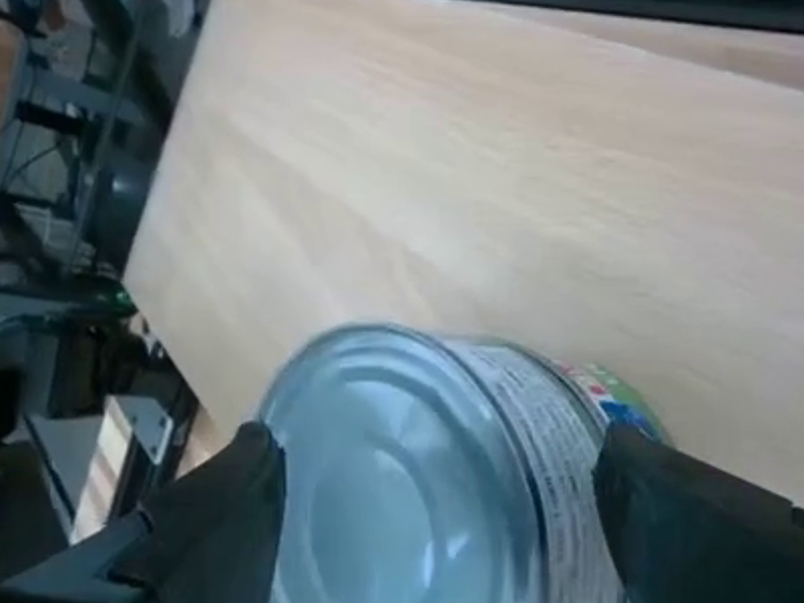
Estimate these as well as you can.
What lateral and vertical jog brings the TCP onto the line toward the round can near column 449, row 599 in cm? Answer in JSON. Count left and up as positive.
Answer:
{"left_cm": -0.2, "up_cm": -2.4}
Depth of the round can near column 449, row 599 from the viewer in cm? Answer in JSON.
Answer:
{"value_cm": 11.2}
